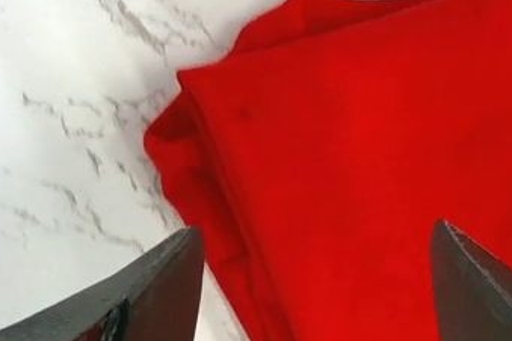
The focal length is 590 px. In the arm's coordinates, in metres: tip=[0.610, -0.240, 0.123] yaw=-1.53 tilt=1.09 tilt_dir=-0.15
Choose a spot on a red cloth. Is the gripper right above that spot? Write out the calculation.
Red cloth: pixel (509, 104)
Going straight down, the gripper lands at: (242, 252)
Error right in the image ≈ 0.124 m
Error up in the image ≈ 0.068 m
Image right, in the arm's axes = (cos(yaw), sin(yaw)) = (cos(-1.53), sin(-1.53)) = (0.041, -0.999)
Image up, in the arm's axes = (-sin(yaw), cos(yaw)) = (0.999, 0.041)
Move = error right × image right + error up × image up = 0.124 × (0.041, -0.999) + 0.068 × (0.999, 0.041) = (0.073, -0.121) m
Target = tip + move = (0.610, -0.240) + (0.073, -0.121) = (0.683, -0.361) m
Distance to move = √(0.073² + (-0.121)²) = 0.141 m
Lined up (within 0.02 m)? 0.141 ≥ 0.02, so no
